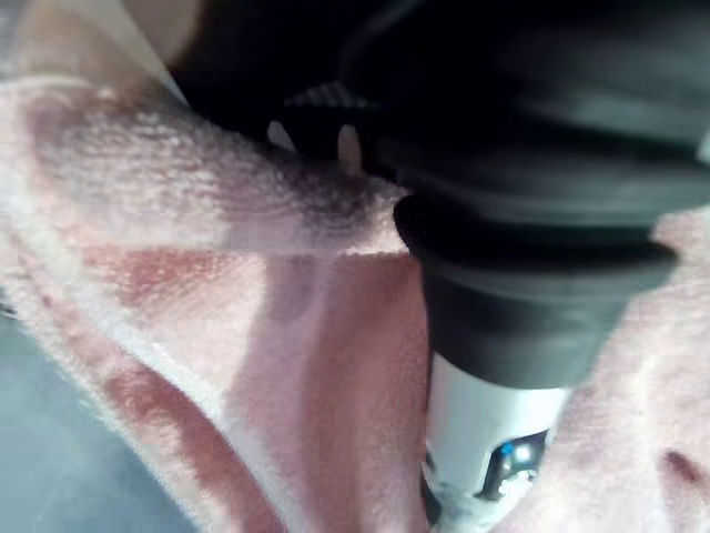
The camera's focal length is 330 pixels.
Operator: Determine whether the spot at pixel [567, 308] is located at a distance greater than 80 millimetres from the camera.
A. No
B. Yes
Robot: A. No
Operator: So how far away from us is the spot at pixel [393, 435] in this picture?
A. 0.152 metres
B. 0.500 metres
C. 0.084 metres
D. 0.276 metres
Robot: C. 0.084 metres
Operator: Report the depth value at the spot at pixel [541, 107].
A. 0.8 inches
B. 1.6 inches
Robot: B. 1.6 inches
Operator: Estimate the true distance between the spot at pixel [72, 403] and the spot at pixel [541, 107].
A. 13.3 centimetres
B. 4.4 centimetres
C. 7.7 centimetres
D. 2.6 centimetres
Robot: A. 13.3 centimetres
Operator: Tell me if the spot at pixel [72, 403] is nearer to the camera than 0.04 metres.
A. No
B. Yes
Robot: A. No
